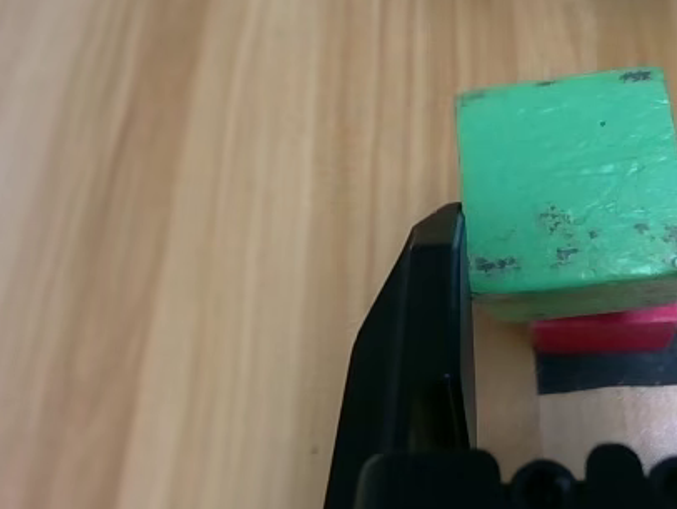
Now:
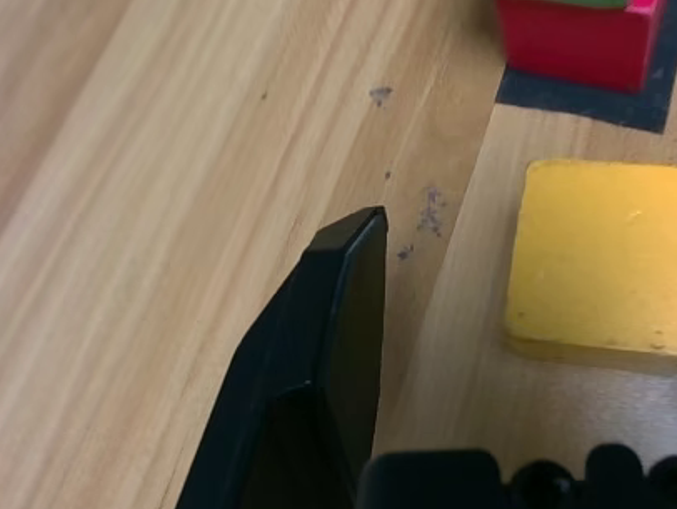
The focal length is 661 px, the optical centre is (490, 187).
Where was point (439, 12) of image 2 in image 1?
hidden
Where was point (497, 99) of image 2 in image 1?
[539, 391]
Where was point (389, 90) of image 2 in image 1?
hidden
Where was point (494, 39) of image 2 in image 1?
[521, 333]
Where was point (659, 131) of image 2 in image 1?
out of view
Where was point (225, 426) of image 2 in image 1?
on the gripper
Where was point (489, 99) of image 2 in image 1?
[532, 394]
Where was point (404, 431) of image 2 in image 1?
out of view
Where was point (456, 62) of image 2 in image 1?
[487, 364]
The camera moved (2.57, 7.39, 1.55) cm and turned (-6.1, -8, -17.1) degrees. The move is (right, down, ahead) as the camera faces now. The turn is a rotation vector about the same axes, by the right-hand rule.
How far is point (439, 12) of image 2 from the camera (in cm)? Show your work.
Same point in image 1: hidden, so can't triangulate
Estimated depth ~ 20.7 cm
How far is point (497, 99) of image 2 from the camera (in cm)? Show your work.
Same point in image 1: (539, 391)
Lens distortion: small
With the camera's turn undone = (539, 391) rotated by (6.1, 8, 17.1) degrees = (578, 338)
Parallax in y = 338 - 99 = 239 px
Pixels from centre = 338 - 187 = 151 px
Depth = (focal length * move down - pixels from centre * move ahead) / parallax = (661 * 7.39 - 151 * 1.55) / 239 = (4884.79 - 234.05) / 239 = 4650.74 / 239 = 19.5 cm
